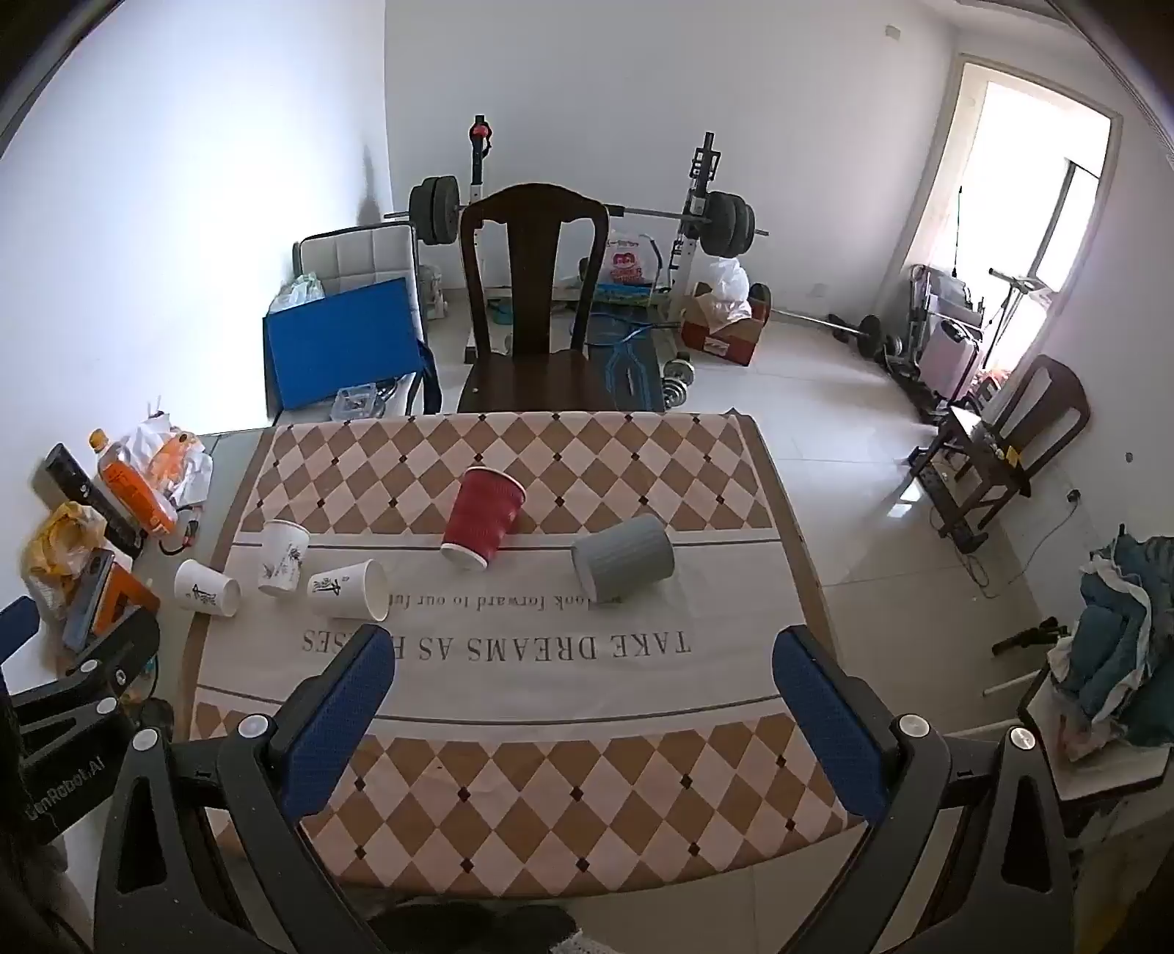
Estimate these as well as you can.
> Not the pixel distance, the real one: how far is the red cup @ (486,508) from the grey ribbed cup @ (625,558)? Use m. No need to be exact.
0.18 m
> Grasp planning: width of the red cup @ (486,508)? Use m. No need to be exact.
0.08 m
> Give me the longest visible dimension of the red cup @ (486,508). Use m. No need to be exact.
0.13 m
